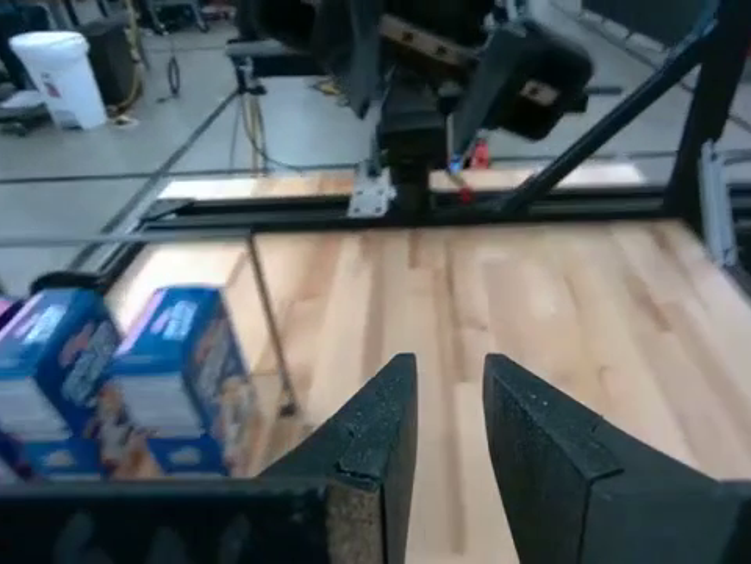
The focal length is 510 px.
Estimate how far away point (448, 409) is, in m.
0.44
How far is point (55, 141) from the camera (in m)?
3.58
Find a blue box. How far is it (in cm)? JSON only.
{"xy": [33, 376], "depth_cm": 26.5}
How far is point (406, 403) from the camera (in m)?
0.08
